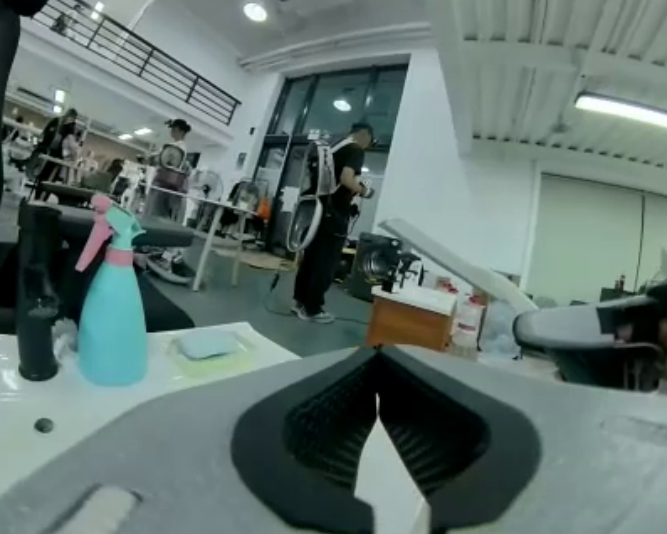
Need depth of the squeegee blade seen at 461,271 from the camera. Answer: about 0.22 m
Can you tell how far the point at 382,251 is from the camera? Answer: about 3.08 m
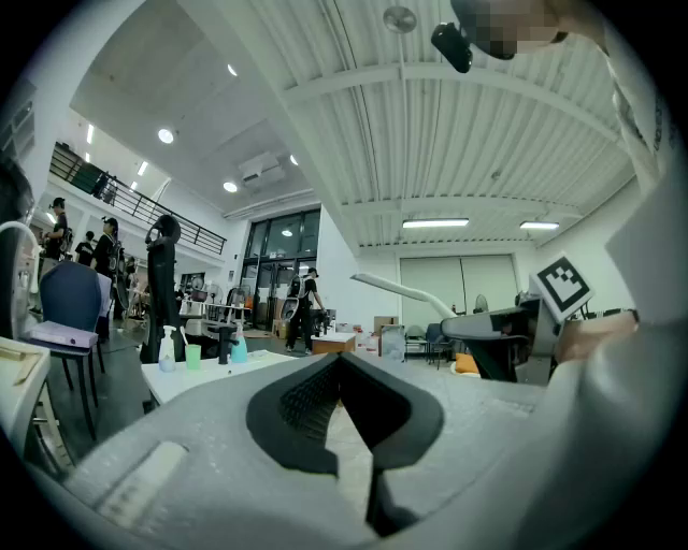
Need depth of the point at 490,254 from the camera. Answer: about 3.70 m
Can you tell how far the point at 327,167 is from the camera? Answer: about 1.92 m
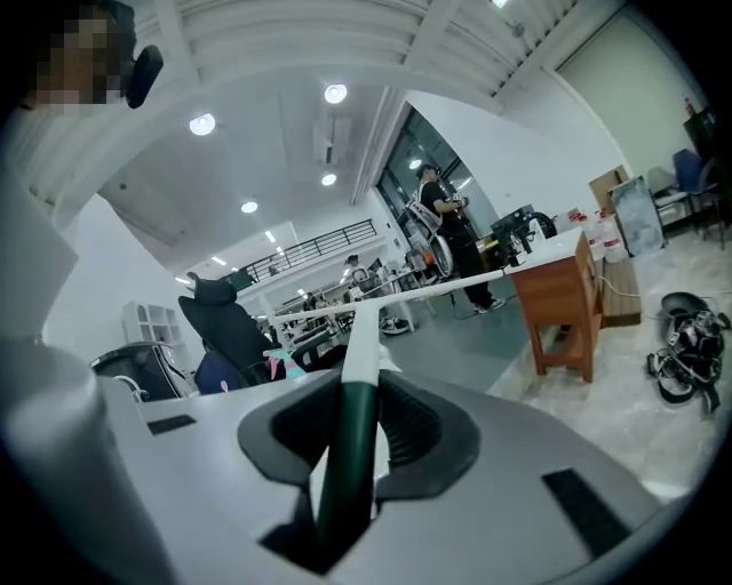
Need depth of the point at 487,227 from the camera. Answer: about 3.20 m
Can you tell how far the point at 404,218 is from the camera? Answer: about 5.59 m
